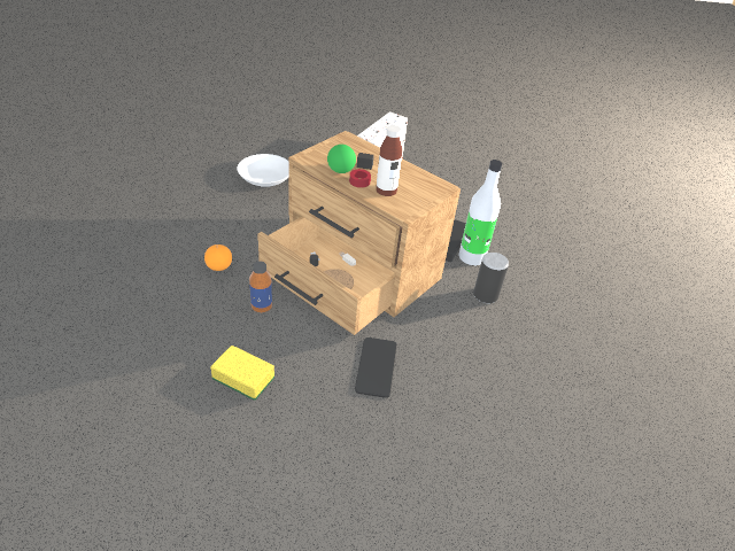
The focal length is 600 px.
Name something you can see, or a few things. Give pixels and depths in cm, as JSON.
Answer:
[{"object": "bottle", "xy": [261, 288], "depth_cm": 138.4}, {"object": "bowl", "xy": [263, 169], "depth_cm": 189.4}]

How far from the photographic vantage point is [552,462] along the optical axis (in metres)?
1.189

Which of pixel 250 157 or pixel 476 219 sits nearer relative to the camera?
pixel 476 219

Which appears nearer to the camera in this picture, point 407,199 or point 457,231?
point 407,199

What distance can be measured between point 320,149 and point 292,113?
2.629ft

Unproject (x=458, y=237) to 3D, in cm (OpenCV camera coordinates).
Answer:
(25.6, -10.8, 166.9)

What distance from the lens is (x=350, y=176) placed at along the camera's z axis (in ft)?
4.459

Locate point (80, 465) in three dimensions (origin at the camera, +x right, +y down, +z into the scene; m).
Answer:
(-0.525, 0.348, 1.110)

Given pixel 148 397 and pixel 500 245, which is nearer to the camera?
pixel 148 397

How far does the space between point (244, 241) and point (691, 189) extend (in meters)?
1.521

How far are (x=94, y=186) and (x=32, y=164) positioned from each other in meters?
0.229

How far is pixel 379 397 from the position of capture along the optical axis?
1275mm

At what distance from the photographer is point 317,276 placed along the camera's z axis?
136.6 centimetres

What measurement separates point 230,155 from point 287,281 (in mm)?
724

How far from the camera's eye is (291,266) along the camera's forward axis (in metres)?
1.421

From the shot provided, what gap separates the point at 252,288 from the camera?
1.392m

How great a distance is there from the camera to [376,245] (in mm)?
1355

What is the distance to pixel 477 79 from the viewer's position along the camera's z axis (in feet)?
8.446
